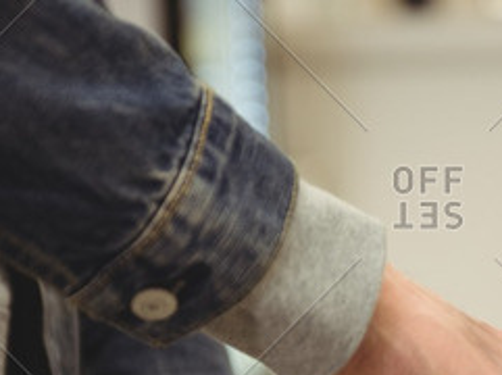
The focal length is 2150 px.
Q: What's the camera's distance to the grey shirt sleeve seen at column 311, row 292 in centimetres?
A: Approximately 82.7 cm.
